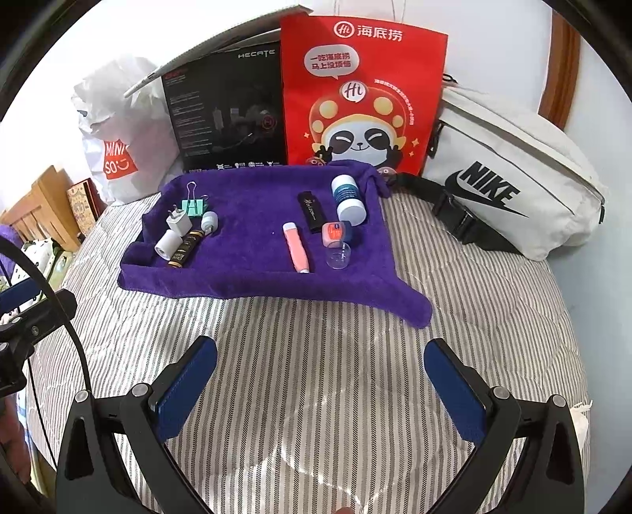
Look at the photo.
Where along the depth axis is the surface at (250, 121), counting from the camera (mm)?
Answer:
329 millimeters.
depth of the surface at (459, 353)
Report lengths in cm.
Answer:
21.4 centimeters.
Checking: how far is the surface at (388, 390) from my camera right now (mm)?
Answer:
196 millimeters.
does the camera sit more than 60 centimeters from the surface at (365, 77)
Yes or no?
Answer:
No.
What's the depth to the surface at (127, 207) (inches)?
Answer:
14.8 inches.
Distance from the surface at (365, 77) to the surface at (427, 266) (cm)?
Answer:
27.4 centimeters.
